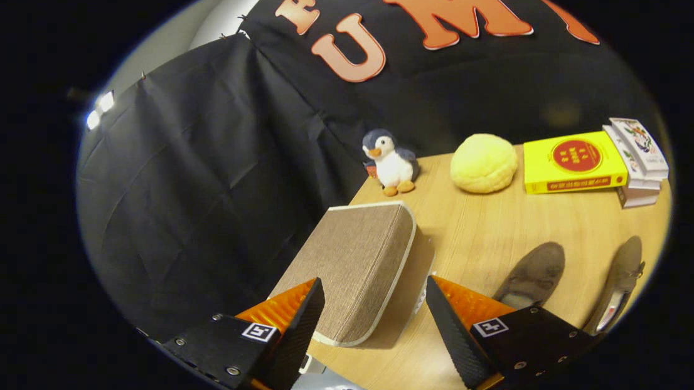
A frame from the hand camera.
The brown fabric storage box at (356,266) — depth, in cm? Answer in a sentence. The range from the camera to the brown fabric storage box at (356,266) is 28 centimetres.
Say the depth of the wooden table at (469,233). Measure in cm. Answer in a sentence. The distance between the lens and the wooden table at (469,233) is 38 centimetres.
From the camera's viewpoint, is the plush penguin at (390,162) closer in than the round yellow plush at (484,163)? No
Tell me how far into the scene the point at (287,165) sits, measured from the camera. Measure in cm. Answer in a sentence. In this image, the depth of the point at (287,165) is roughly 106 centimetres.
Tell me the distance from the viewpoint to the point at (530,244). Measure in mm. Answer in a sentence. The point at (530,244) is at a depth of 256 millimetres.
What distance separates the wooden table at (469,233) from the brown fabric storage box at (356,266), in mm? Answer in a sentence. The distance separating the wooden table at (469,233) and the brown fabric storage box at (356,266) is roughly 267 millimetres.
